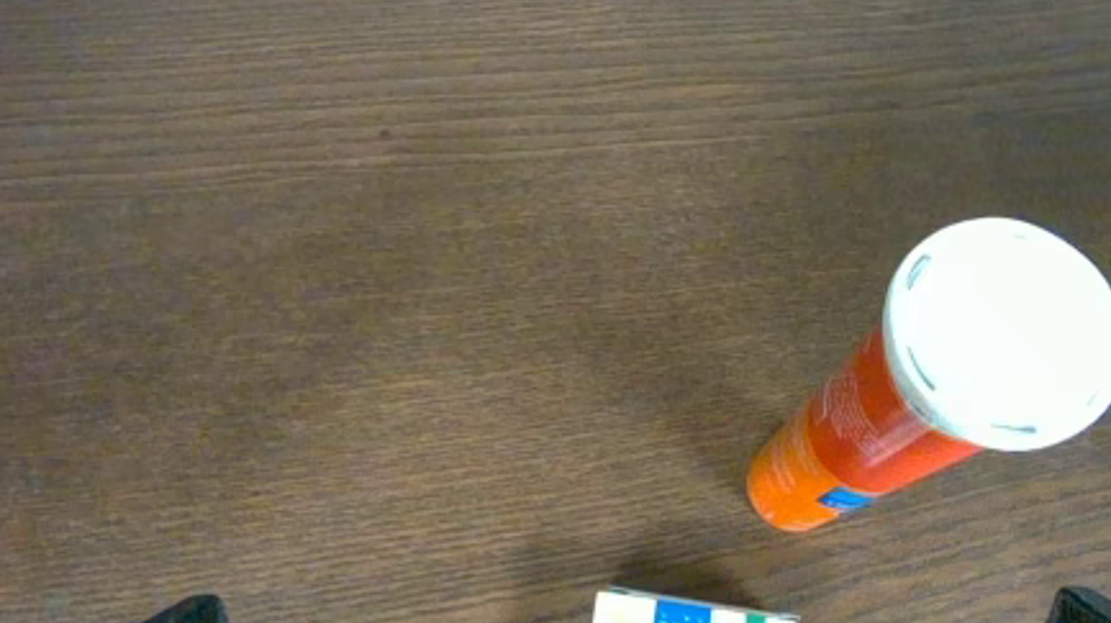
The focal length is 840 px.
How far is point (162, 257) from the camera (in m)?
0.26
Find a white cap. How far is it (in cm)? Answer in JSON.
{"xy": [1007, 344], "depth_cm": 11.6}
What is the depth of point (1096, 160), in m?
0.29
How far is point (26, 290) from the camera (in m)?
0.25
